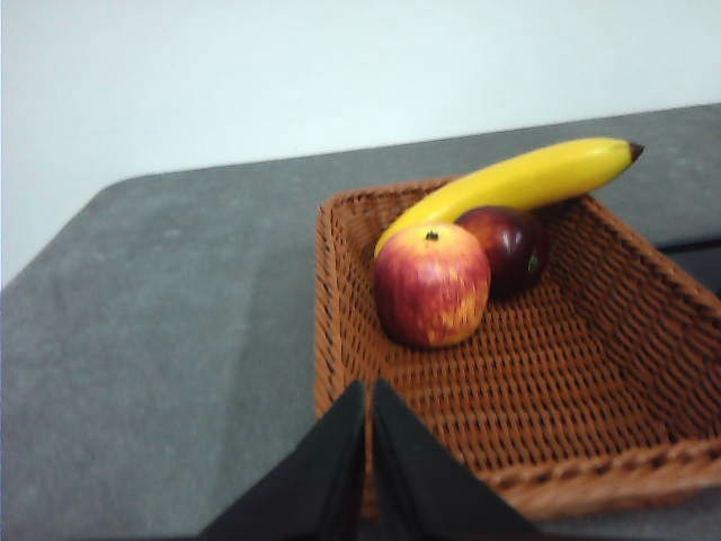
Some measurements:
- What distance is the point at (548, 347) from the camera at?
- ~309 mm.
- What distance is the point at (53, 175) from the camera at?
- ~672 mm.
- What distance is the point at (3, 121) from the camera at?
- ~630 mm.
- What distance is the point at (159, 120) from the camera at?
- ~655 mm.
- What distance is the point at (273, 70) from the camera at?
- ~641 mm.
